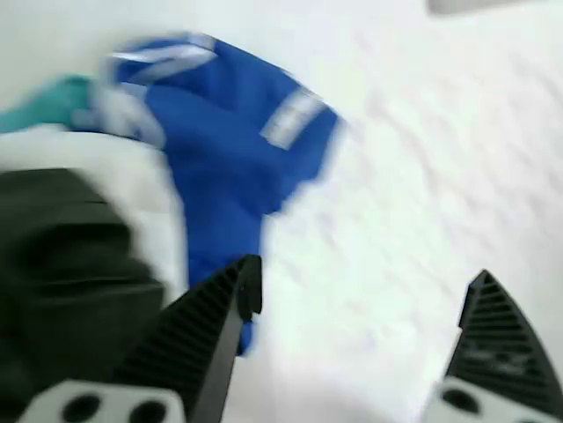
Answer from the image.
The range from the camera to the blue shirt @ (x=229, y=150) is 192 mm.
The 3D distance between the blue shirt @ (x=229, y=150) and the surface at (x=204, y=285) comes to 94 mm.
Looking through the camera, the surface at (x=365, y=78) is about 225 mm away.
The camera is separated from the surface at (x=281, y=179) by 214 mm.
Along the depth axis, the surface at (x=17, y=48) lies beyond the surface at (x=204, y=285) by 127 mm.
